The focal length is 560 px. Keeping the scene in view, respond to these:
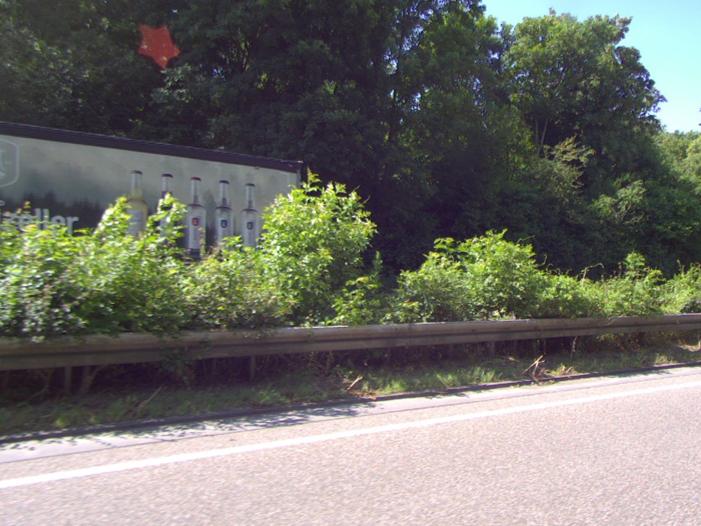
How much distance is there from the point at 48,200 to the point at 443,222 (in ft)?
75.6

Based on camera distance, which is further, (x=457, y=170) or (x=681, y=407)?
(x=457, y=170)

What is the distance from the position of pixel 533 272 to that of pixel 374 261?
3258 mm

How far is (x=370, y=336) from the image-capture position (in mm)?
7290

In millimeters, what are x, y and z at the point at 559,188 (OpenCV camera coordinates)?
(12982, -4441, 34503)

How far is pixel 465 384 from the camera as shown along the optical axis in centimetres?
730

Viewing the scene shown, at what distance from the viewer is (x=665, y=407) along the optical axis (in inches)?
248

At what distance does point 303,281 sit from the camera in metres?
7.43

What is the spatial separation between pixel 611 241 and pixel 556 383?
32.8 meters

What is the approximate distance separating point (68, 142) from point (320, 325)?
839 centimetres

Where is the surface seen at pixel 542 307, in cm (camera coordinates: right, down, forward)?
(320, 72, 922)

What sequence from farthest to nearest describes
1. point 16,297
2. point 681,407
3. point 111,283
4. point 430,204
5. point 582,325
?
point 430,204 → point 582,325 → point 681,407 → point 111,283 → point 16,297

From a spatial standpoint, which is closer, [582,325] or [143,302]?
[143,302]

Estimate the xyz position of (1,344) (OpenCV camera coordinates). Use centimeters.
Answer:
(-327, 74, 527)

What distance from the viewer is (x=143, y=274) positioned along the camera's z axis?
5977mm

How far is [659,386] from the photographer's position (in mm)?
7608

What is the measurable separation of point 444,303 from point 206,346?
3.73 meters

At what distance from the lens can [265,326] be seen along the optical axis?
6.45 m

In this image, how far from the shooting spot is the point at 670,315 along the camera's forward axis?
10.9 metres

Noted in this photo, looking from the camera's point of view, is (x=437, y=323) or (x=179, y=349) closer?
(x=179, y=349)

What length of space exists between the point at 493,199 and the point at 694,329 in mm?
20964

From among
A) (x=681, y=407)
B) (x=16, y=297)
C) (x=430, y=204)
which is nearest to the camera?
(x=16, y=297)

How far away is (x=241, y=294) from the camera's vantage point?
6369mm
